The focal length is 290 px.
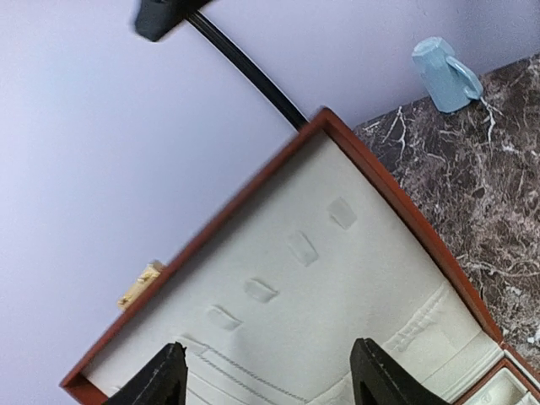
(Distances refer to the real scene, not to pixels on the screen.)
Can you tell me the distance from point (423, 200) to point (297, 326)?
277 mm

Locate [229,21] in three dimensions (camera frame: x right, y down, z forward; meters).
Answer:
(-0.089, -0.478, 0.655)

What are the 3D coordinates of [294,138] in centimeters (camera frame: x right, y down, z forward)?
(1.4, -2.8, 12.1)

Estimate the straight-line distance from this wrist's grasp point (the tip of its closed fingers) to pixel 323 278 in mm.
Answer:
51

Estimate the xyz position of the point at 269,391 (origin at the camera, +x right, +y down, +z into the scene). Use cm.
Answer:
(0.4, 10.9, 14.4)

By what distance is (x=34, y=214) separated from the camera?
41.9 centimetres

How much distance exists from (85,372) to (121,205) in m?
0.42

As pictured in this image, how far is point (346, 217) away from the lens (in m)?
0.13

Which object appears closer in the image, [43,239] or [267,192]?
[267,192]

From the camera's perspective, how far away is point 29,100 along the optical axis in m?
0.43

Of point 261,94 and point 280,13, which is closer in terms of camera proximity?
point 280,13

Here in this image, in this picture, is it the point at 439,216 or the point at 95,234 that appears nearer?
the point at 439,216

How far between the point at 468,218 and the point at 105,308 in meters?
0.59

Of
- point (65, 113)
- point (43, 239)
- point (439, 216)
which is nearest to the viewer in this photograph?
point (439, 216)

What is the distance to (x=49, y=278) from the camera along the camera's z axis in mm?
417

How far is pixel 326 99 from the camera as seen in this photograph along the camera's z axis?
714 millimetres

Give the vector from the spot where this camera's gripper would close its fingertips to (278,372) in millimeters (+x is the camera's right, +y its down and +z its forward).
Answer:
(6, 40, 49)

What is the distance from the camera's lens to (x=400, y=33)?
474 millimetres

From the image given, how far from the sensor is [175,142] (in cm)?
60.7

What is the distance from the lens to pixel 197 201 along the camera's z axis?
61.0cm

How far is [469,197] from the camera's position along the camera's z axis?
0.27 m

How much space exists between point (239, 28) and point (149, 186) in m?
0.47

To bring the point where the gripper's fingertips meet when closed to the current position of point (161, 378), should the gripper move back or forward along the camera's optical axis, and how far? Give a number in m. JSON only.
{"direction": "back", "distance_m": 0.021}

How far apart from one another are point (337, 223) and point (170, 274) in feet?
0.26

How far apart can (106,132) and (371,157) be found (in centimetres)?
56.3

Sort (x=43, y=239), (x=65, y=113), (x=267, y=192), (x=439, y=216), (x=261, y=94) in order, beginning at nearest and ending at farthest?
(x=267, y=192)
(x=439, y=216)
(x=43, y=239)
(x=65, y=113)
(x=261, y=94)

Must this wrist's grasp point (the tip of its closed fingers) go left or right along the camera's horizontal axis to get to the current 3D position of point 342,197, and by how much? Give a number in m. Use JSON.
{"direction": "right", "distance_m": 0.033}
